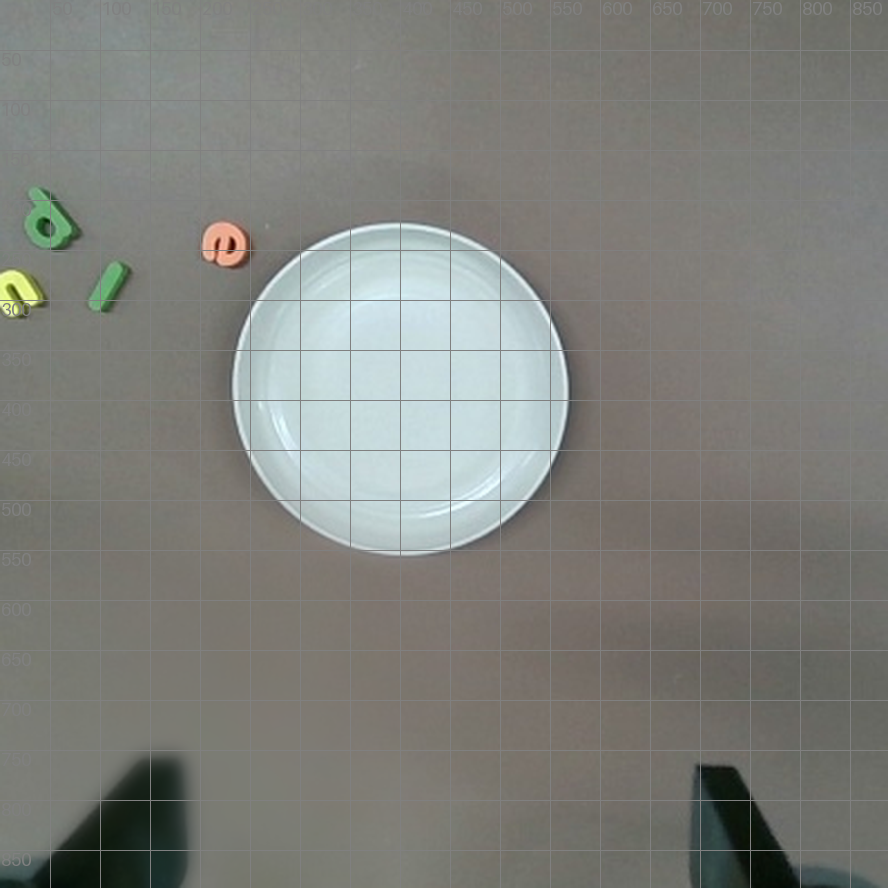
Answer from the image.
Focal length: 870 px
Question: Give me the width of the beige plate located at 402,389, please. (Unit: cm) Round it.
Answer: 20 centimeters

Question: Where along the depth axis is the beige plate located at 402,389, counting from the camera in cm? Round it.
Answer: 53 centimeters

